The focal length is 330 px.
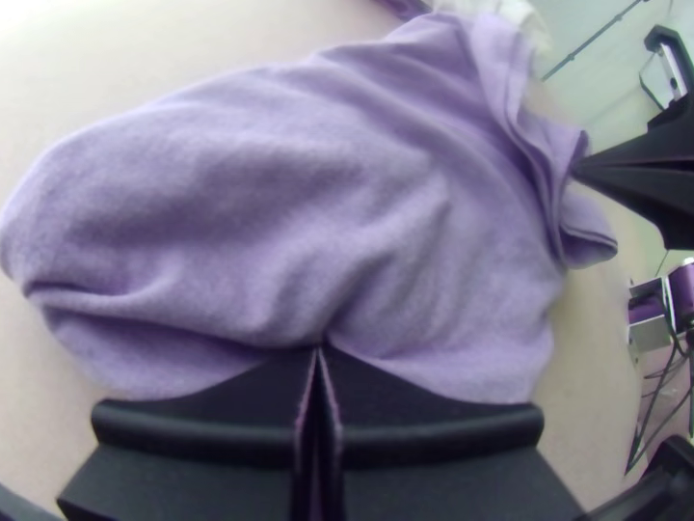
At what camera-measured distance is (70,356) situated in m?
0.067

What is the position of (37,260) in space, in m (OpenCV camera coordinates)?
(-0.085, -0.001, 0.062)

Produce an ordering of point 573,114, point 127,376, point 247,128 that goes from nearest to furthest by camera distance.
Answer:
point 127,376 → point 247,128 → point 573,114

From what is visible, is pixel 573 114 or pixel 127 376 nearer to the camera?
pixel 127 376

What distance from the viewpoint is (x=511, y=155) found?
167 millimetres

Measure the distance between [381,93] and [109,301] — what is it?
4.97 inches

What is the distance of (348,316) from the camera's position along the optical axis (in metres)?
0.099

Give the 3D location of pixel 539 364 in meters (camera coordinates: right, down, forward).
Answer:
(0.086, 0.044, 0.124)

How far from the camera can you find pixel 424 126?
0.133 m

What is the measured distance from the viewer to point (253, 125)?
0.100 metres

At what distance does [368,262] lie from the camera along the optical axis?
0.329 ft

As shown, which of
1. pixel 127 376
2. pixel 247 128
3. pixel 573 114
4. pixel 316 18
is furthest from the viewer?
pixel 573 114

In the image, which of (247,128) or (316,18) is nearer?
(247,128)

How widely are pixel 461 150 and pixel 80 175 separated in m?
0.147

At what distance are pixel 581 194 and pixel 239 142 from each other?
26.3 cm

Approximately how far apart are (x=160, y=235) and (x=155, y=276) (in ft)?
0.038

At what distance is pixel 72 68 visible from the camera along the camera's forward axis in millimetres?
81

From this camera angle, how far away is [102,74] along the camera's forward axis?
0.087 meters

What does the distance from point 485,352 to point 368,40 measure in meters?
0.169

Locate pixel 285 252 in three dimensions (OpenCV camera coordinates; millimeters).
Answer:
(-17, -2, 94)

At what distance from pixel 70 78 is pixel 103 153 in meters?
0.051

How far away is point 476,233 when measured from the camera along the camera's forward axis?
13.5 centimetres

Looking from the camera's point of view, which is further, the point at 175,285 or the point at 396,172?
the point at 396,172
